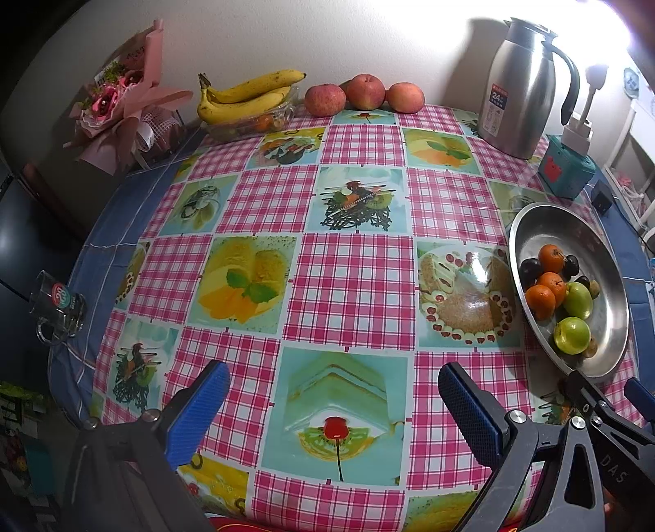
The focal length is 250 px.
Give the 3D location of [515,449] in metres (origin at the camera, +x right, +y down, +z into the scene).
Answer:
(0.053, 0.047, 0.047)

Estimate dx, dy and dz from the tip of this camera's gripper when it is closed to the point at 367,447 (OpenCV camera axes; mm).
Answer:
(29, 92, 39)

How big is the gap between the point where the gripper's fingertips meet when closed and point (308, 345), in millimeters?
95

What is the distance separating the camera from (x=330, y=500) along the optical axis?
0.483 ft

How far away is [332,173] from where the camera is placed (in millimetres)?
316

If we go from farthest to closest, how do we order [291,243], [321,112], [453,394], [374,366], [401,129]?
[321,112] > [401,129] > [291,243] > [374,366] > [453,394]

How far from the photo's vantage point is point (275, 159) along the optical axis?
343 mm

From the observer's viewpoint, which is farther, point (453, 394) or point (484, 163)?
point (484, 163)

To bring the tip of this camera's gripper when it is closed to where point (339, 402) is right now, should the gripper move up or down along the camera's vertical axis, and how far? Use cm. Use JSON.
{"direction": "down", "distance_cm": 6.0}

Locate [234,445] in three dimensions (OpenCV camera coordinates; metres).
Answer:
(-0.085, 0.138, 0.177)

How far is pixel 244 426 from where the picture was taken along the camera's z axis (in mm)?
186

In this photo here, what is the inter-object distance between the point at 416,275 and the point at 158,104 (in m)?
0.527

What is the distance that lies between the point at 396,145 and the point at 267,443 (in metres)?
0.406

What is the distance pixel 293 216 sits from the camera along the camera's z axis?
29.1cm

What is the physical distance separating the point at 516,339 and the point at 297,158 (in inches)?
14.42

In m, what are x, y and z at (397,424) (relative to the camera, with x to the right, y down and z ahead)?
(0.053, 0.111, 0.178)

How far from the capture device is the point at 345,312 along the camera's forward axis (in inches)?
9.15

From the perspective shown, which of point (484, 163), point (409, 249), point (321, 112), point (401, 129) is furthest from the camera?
point (321, 112)

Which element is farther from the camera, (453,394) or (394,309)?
(394,309)

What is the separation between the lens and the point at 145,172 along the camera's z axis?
0.428 meters

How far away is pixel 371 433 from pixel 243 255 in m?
0.227

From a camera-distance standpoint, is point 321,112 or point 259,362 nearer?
point 259,362

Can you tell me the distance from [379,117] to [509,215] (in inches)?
11.34

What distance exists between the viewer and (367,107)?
384mm

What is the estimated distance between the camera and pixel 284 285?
0.252 meters

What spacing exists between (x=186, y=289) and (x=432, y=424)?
29.5 centimetres

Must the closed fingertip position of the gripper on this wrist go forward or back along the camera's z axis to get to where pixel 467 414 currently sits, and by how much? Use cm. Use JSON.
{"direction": "back", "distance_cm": 5.4}
